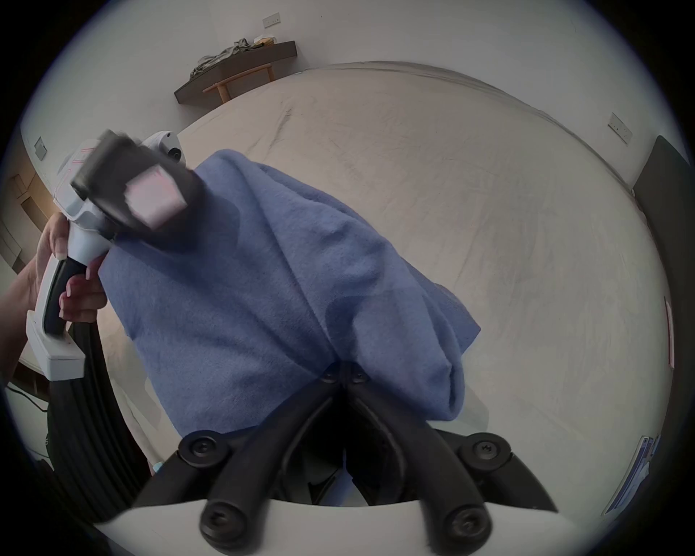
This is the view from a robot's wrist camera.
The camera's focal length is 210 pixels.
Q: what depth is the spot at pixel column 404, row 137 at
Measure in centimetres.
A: 22.6 centimetres.
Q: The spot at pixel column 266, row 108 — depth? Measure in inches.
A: 14.3 inches.
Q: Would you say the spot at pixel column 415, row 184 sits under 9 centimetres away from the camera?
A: Nope.
